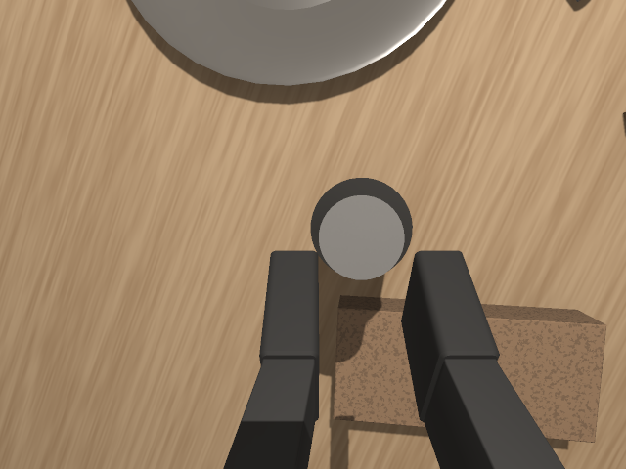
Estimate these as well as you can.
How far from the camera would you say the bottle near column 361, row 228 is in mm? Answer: The bottle near column 361, row 228 appears at a camera distance of 154 mm.
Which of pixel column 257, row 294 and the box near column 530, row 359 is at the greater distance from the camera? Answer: Comparing how far pixel column 257, row 294 and the box near column 530, row 359 are from the camera, the farther is pixel column 257, row 294.
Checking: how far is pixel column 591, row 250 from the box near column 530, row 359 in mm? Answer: Between pixel column 591, row 250 and the box near column 530, row 359, the distance is 86 mm.
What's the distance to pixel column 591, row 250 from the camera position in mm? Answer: Measured from the camera, pixel column 591, row 250 is 285 mm away.
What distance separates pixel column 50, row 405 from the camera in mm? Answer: Pixel column 50, row 405 has a depth from the camera of 337 mm.
